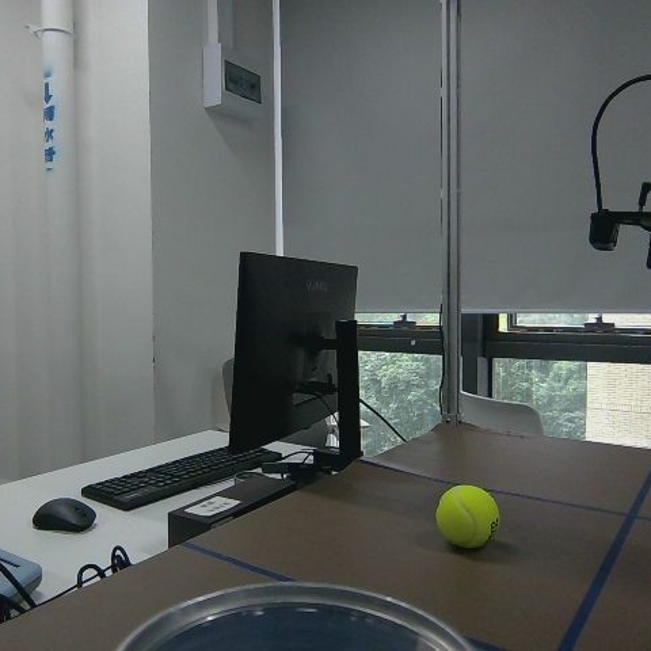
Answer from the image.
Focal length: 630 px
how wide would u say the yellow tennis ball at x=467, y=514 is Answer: 7 centimeters
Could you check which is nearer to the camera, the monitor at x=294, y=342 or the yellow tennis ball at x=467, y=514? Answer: the yellow tennis ball
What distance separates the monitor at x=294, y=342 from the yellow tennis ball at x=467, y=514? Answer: 50 centimeters
